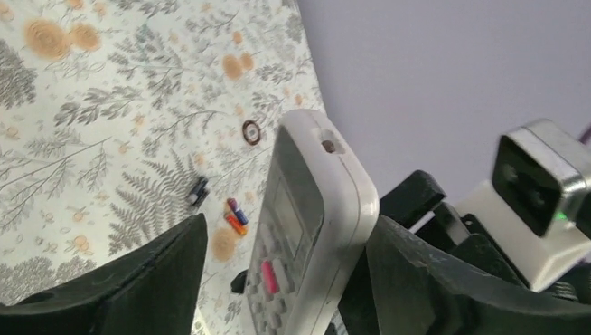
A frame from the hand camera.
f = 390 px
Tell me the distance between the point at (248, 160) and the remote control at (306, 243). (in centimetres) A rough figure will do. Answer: approx. 48 cm
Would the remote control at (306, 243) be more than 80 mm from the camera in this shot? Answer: yep
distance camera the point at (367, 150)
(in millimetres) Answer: approx. 819 mm
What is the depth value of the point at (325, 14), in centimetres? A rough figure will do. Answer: approx. 78 cm
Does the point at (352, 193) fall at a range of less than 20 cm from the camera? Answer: yep
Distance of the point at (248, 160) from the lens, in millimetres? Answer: approx. 600 mm
